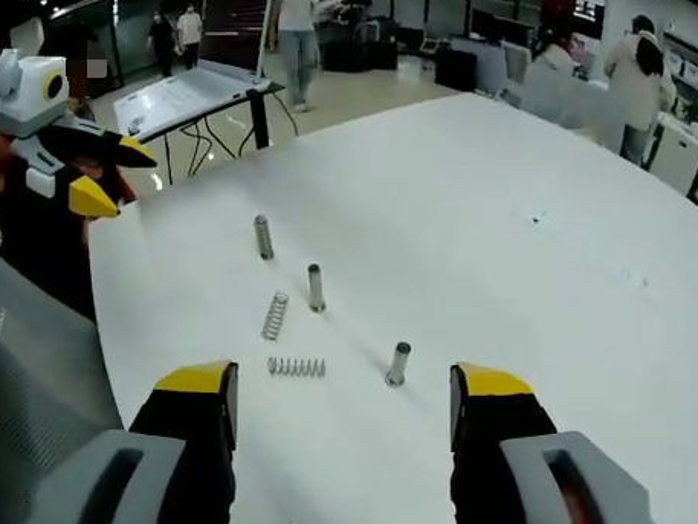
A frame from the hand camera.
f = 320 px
| the spot at 471,45 distance to camera | 139.6 inches. |
| camera proximity the spot at 214,277 vs the spot at 359,86 | The spot at 214,277. |
| distance camera to the spot at 370,150 | 23.6 inches. |
| distance between the spot at 326,226 and the spot at 359,86 | 159.2 inches. |
| the spot at 283,353 z-depth | 11.6 inches. |
| the spot at 429,3 behind the spot at 326,226 (depth) | 141.3 inches. |
